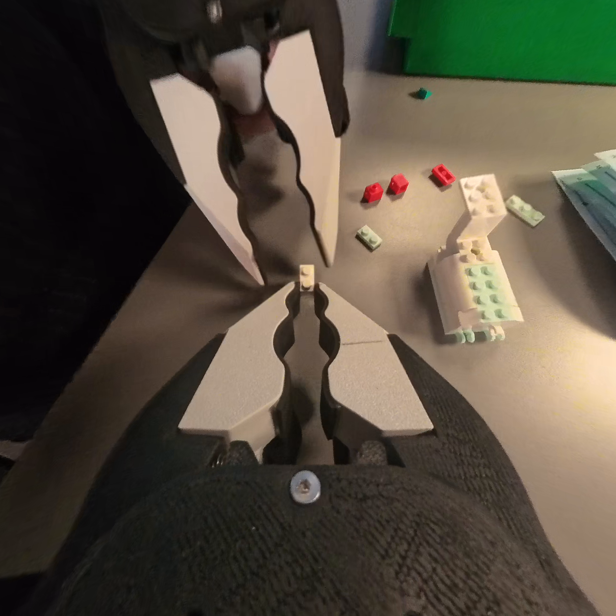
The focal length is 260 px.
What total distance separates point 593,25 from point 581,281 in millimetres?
178

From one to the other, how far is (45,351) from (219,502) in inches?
8.69

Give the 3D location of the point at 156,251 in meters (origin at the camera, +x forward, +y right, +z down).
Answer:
(0.228, -0.134, -0.050)

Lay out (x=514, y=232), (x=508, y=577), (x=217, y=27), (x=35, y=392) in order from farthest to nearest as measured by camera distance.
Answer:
(x=35, y=392) → (x=514, y=232) → (x=217, y=27) → (x=508, y=577)

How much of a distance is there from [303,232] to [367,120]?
0.116 meters

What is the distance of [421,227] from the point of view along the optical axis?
0.175 metres

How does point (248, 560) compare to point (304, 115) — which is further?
point (304, 115)

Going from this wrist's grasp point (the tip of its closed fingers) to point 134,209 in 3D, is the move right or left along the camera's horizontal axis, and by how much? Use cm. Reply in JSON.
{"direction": "left", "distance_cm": 14.8}

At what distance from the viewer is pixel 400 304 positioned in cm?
15.8

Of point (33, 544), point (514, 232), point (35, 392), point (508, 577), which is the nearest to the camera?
point (508, 577)

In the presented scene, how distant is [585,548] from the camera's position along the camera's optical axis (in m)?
0.115

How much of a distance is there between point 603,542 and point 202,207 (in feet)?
0.795

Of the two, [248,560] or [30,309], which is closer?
[248,560]

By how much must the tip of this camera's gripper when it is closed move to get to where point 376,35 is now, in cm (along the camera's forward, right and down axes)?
(9.1, 6.5, -24.4)

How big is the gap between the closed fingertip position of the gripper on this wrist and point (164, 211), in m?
0.179

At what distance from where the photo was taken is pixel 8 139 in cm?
14.7

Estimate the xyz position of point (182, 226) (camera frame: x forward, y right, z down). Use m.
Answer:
(0.186, -0.090, -0.059)

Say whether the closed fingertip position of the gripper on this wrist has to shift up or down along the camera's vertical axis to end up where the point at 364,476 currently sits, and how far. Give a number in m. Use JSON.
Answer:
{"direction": "down", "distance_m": 0.047}

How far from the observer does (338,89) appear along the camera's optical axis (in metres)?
0.115

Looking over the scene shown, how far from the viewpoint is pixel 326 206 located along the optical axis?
0.133 metres

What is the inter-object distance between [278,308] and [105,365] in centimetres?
12.5

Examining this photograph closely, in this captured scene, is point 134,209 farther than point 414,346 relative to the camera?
Yes

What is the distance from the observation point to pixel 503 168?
0.186m

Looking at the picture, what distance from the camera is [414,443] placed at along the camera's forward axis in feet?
0.202

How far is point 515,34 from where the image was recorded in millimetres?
185

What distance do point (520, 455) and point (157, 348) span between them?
20.6 centimetres

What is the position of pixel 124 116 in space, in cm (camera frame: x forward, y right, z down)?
(21.8, -15.5, -16.1)
